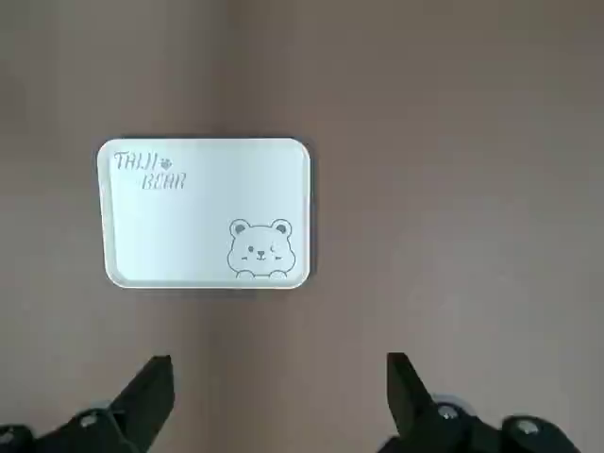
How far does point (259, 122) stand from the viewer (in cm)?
52.7

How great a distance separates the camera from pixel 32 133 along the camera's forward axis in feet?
1.749

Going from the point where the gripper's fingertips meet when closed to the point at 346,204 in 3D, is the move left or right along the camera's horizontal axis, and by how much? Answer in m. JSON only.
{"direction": "right", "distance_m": 0.073}

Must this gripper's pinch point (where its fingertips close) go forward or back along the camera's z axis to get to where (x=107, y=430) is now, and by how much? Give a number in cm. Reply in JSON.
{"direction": "back", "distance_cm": 6.3}

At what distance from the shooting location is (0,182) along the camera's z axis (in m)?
0.543

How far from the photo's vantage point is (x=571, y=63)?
1.675 ft

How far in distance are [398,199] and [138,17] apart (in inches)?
17.80

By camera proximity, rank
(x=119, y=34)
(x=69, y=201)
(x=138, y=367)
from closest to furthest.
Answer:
1. (x=119, y=34)
2. (x=69, y=201)
3. (x=138, y=367)

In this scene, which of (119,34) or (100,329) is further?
(100,329)

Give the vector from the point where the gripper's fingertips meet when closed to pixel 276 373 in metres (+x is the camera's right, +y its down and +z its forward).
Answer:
(-0.033, 0.176, 0.424)

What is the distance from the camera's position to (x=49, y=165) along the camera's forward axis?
539 millimetres

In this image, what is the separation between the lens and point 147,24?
51.0 centimetres

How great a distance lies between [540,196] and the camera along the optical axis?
53.6cm

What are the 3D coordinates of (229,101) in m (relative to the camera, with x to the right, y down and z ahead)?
(-0.105, -0.182, 0.523)

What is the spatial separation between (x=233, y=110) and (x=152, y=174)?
15.1 centimetres

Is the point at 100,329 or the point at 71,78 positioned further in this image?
the point at 100,329

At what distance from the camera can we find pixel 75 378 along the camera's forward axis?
0.585 metres

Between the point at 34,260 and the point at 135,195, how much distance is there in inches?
7.62

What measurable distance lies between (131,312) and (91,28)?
1.376 feet

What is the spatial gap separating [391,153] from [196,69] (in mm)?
303

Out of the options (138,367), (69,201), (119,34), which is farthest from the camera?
(138,367)

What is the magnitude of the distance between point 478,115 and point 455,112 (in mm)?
33

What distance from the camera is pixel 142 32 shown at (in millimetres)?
512

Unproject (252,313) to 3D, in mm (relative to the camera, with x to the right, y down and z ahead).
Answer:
(-79, 133, 566)

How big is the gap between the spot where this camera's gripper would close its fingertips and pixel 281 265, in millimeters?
399

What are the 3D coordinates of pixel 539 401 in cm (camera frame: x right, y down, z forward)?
(37.8, 27.8, 58.1)
